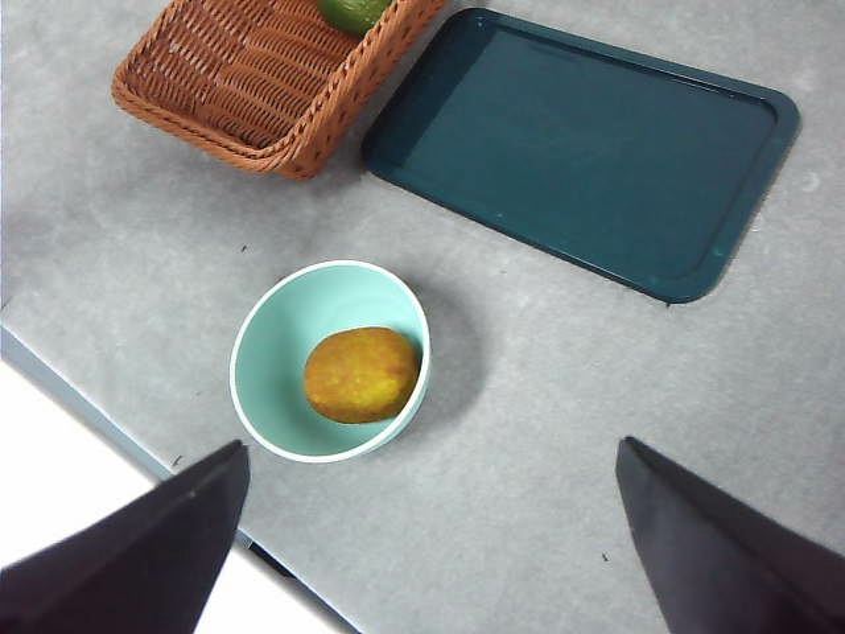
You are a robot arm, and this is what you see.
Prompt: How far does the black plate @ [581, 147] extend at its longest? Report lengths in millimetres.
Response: Somewhere around 272 millimetres.

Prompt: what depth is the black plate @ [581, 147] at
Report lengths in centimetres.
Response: Roughly 41.2 centimetres.

